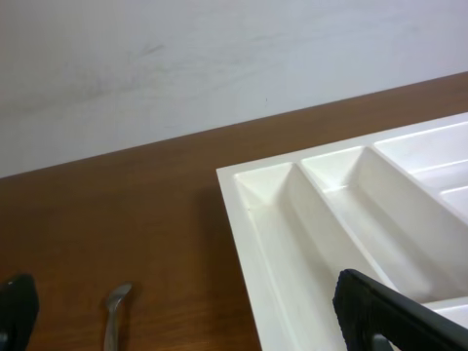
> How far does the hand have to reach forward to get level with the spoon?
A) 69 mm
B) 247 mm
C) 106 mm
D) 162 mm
D
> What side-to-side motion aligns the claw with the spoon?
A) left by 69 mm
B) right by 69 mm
A
